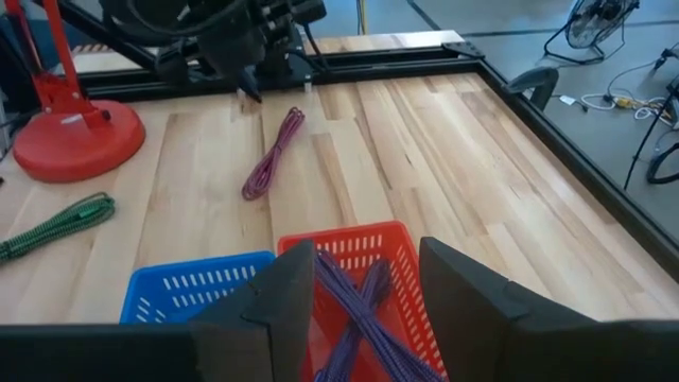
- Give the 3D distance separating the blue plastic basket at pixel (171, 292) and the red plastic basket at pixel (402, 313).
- They're about 20.0 centimetres apart.
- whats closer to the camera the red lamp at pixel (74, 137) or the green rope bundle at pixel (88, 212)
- It looks like the green rope bundle is nearer.
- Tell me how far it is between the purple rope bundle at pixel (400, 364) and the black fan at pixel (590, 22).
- 311.9 centimetres
